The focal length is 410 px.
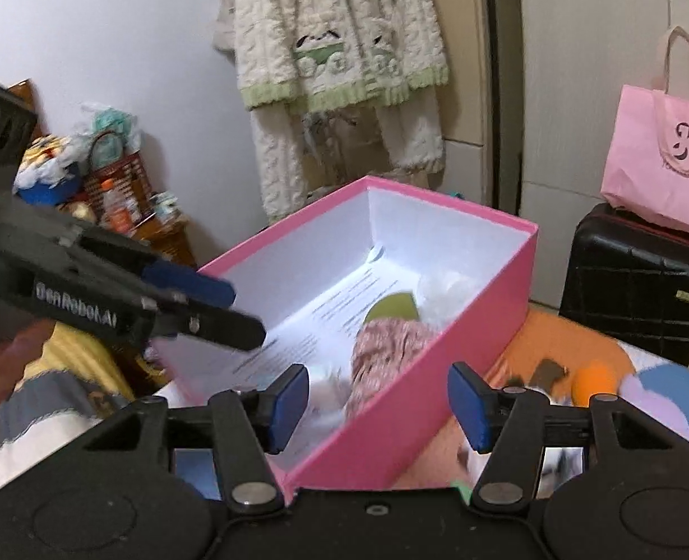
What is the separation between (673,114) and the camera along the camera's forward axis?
0.595m

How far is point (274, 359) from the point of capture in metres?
0.397

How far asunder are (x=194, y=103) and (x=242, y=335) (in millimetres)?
1421

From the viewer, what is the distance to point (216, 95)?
1386 millimetres

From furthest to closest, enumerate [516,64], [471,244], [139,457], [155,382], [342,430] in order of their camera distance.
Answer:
[155,382], [516,64], [471,244], [342,430], [139,457]

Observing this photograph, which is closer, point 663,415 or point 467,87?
point 663,415

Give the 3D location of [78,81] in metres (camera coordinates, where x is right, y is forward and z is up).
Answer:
(-0.874, 1.039, 0.633)

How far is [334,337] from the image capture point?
41.2 centimetres

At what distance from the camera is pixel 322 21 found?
82.4 centimetres

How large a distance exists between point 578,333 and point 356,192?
0.278 meters

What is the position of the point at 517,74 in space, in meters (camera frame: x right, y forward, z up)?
(0.464, 0.972, 0.563)

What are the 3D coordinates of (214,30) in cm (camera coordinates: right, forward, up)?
(-48.4, 126.4, 89.3)

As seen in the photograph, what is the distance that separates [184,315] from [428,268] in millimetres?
322

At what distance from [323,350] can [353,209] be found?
6.24 inches

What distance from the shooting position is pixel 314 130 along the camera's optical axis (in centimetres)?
150.1

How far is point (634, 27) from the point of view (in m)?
0.602

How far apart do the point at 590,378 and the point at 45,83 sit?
1.514 meters

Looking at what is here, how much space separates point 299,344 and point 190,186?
1251 millimetres

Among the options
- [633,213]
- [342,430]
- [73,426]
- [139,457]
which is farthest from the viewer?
[633,213]

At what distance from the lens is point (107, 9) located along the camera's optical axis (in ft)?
3.237

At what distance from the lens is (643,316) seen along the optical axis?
70.6 centimetres

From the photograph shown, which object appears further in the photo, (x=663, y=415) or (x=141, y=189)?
(x=141, y=189)

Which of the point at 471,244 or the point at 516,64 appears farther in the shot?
the point at 516,64
